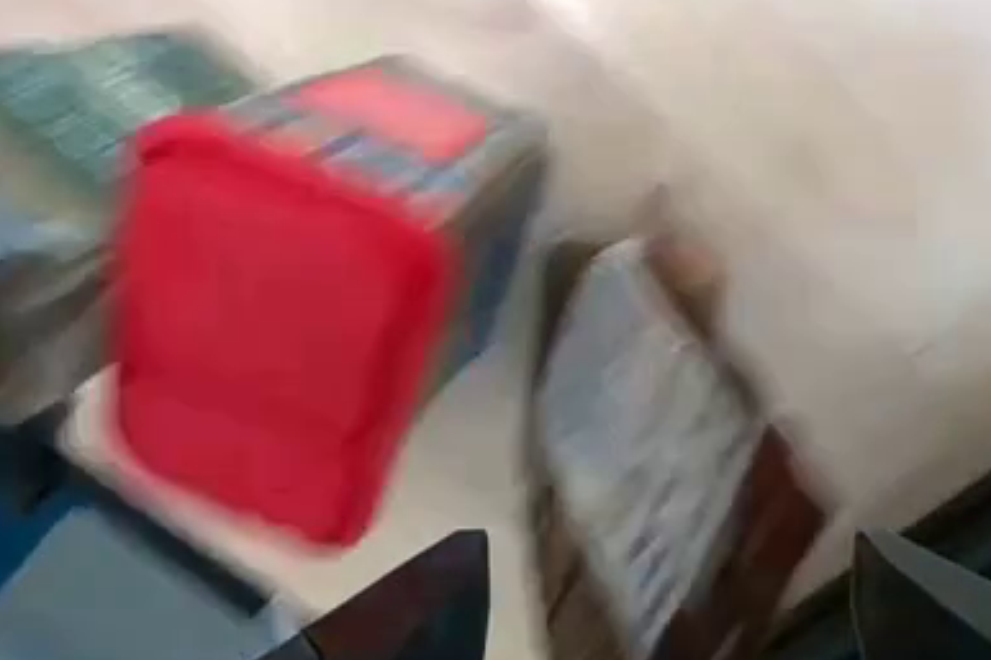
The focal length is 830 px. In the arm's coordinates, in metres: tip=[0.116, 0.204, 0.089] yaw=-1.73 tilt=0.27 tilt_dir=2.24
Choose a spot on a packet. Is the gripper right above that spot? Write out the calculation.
Packet: pixel (640, 514)
Going straight down, the gripper lands at: (673, 544)
Gap right in the picture ≈ -0.006 m
Gap up in the picture ≈ -0.001 m
Picture right, in the arm's axes = (cos(yaw), sin(yaw)) = (cos(-1.73), sin(-1.73)) = (-0.159, -0.987)
Picture up, in the arm's axes = (-sin(yaw), cos(yaw)) = (0.987, -0.159)
Move = gap right * picture right + gap up * picture up = -0.006 * (-0.159, -0.987) + (-0.001) * (0.987, -0.159) = (0.000, 0.006) m
Goal = tip + move = (0.116, 0.204) + (0.000, 0.006) = (0.116, 0.210) m
Distance to move = sqrt(0.000^2 + 0.006^2) = 0.006 m
Lined up (within 0.02 m)? 0.006 < 0.02, so yes
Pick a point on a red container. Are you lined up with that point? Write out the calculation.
Red container: pixel (293, 286)
Going straight down, the gripper lands at: (673, 544)
Gap right in the picture ≈ -0.058 m
Gap up in the picture ≈ 0.026 m
Picture right, in the arm's axes = (cos(yaw), sin(yaw)) = (cos(-1.73), sin(-1.73)) = (-0.159, -0.987)
Picture up, in the arm's axes = (-sin(yaw), cos(yaw)) = (0.987, -0.159)
Move = gap right * picture right + gap up * picture up = -0.058 * (-0.159, -0.987) + 0.026 * (0.987, -0.159) = (0.035, 0.053) m
Goal = tip + move = (0.116, 0.204) + (0.035, 0.053) = (0.151, 0.257) m
Distance to move = sqrt(0.035^2 + 0.053^2) = 0.064 m
Lined up (within 0.02 m)? 0.064 >= 0.02, so no
